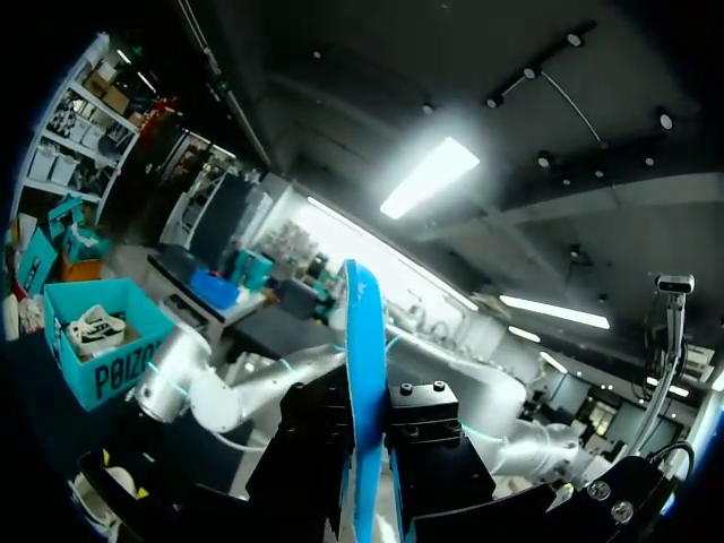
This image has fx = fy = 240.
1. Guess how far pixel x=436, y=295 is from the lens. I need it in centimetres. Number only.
523.8
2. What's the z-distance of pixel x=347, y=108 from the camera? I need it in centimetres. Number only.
258.1
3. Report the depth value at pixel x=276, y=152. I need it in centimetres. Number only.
448.6
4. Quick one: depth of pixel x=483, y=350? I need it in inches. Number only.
202.2
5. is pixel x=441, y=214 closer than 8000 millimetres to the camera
yes
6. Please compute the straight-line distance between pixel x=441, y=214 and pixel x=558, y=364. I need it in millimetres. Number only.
5028
